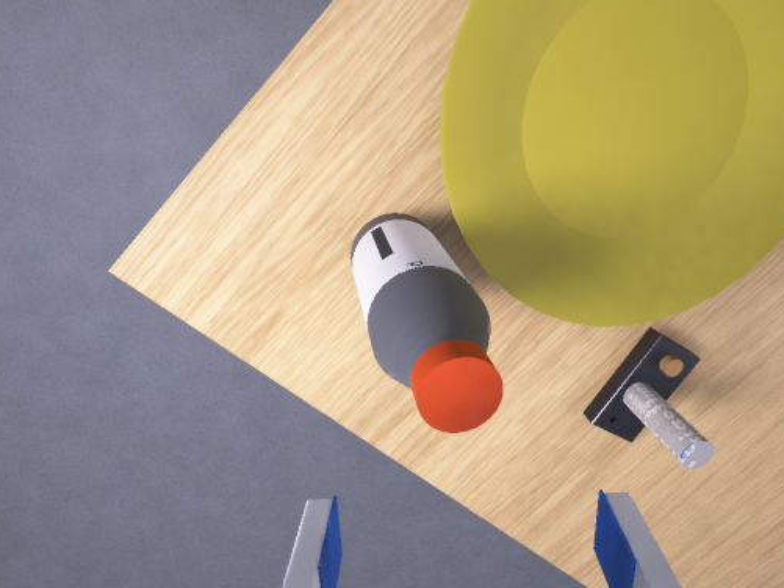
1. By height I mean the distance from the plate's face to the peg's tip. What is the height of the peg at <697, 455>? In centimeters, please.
6.5 cm
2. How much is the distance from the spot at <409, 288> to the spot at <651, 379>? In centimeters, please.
23.8 cm
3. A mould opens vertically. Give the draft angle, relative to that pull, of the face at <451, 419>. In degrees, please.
90°
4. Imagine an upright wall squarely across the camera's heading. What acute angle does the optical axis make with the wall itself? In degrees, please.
24°
